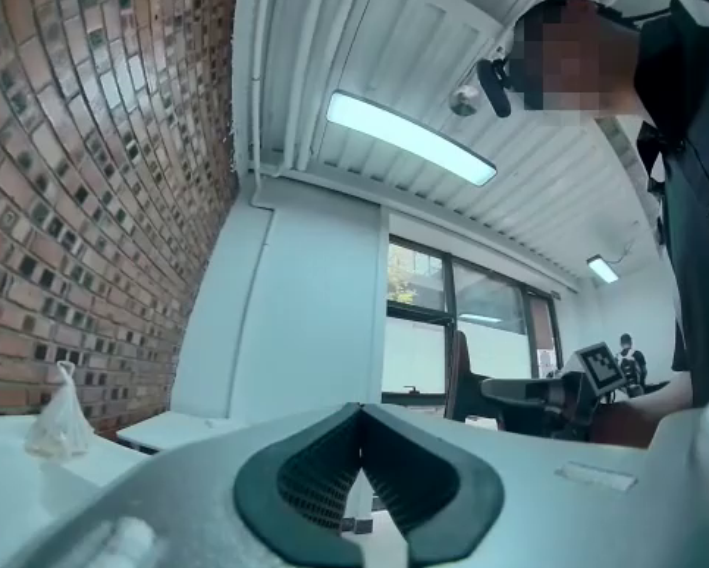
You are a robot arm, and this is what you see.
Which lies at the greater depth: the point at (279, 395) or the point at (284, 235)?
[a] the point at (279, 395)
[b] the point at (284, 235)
[b]

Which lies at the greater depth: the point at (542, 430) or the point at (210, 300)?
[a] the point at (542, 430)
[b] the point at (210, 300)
[b]

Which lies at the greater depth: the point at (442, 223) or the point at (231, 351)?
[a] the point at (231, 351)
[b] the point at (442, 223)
[b]

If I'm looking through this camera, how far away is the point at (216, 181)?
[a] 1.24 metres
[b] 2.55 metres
[a]

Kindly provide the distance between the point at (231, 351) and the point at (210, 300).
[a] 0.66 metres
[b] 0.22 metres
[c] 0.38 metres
[c]

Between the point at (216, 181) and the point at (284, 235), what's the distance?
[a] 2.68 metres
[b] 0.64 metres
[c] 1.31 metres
[b]

